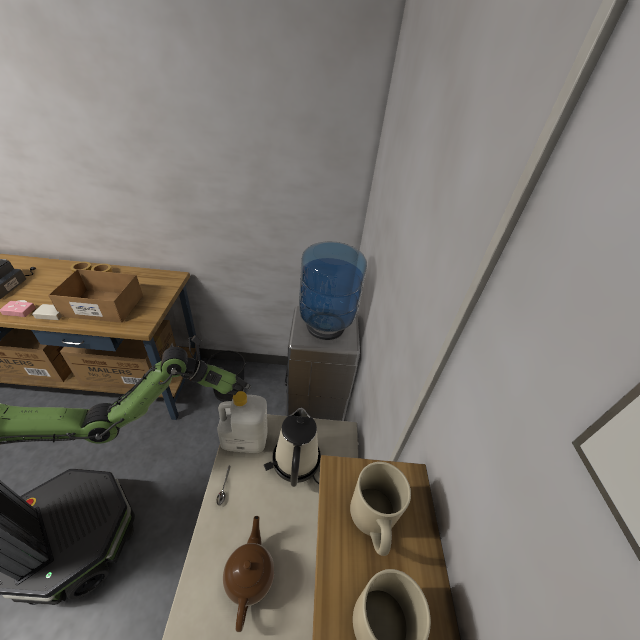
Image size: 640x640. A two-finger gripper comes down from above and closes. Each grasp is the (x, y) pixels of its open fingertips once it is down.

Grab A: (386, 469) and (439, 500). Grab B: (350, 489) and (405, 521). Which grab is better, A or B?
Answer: B

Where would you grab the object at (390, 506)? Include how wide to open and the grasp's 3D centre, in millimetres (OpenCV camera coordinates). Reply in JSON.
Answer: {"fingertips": [[350, 487], [404, 521]], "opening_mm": 90, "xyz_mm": [86, 280, 505]}

